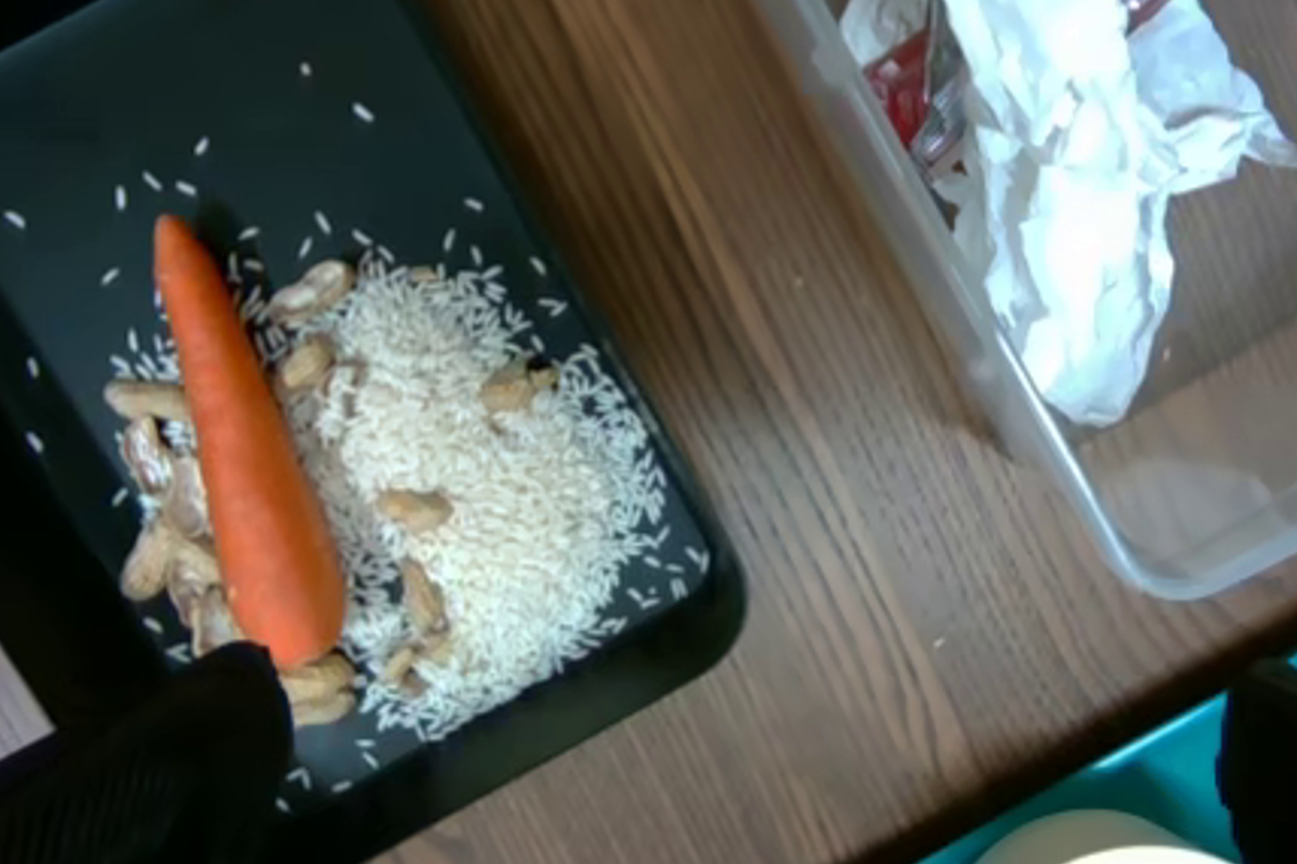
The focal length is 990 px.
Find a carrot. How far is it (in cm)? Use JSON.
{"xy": [265, 513], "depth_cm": 27.9}
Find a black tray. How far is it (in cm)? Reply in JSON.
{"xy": [22, 74], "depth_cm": 29.0}
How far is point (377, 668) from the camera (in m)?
0.307
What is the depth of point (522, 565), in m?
0.304
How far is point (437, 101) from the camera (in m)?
0.299
